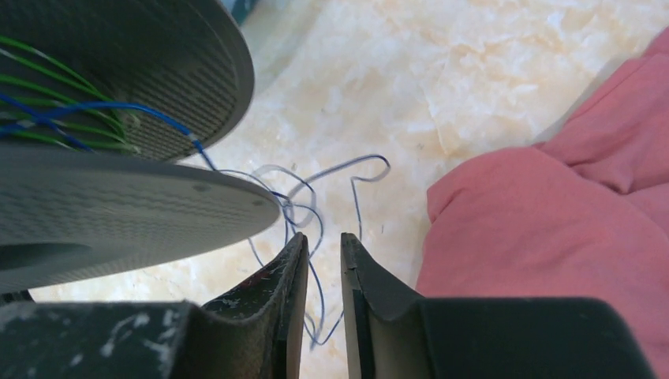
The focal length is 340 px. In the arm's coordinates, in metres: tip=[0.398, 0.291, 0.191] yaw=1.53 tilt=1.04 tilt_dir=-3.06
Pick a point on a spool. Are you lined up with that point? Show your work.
Spool: pixel (110, 212)
Going straight down, the gripper lands at: (368, 242)
Offset right in the image: about -0.039 m
Offset up in the image: about 0.005 m
Image right, in the arm's axes = (cos(yaw), sin(yaw)) = (cos(1.53), sin(1.53)) = (0.041, 0.999)
Image up, in the arm's axes = (-sin(yaw), cos(yaw)) = (-0.999, 0.041)
Move = offset right * image right + offset up * image up = -0.039 * (0.041, 0.999) + 0.005 * (-0.999, 0.041) = (-0.007, -0.039) m
Target = tip + move = (0.398, 0.291) + (-0.007, -0.039) = (0.391, 0.252) m
Distance to move = sqrt((-0.007)^2 + (-0.039)^2) = 0.040 m
Lined up (within 0.02 m)? 0.040 >= 0.02, so no
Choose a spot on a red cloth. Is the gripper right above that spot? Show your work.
Red cloth: pixel (549, 211)
Going straight down, the gripper lands at: (368, 242)
Offset right in the image: about 0.132 m
Offset up in the image: about 0.019 m
Image right, in the arm's axes = (cos(yaw), sin(yaw)) = (cos(1.53), sin(1.53)) = (0.041, 0.999)
Image up, in the arm's axes = (-sin(yaw), cos(yaw)) = (-0.999, 0.041)
Move = offset right * image right + offset up * image up = 0.132 * (0.041, 0.999) + 0.019 * (-0.999, 0.041) = (-0.014, 0.133) m
Target = tip + move = (0.398, 0.291) + (-0.014, 0.133) = (0.384, 0.424) m
Distance to move = sqrt((-0.014)^2 + 0.133^2) = 0.134 m
Lined up (within 0.02 m)? 0.134 >= 0.02, so no
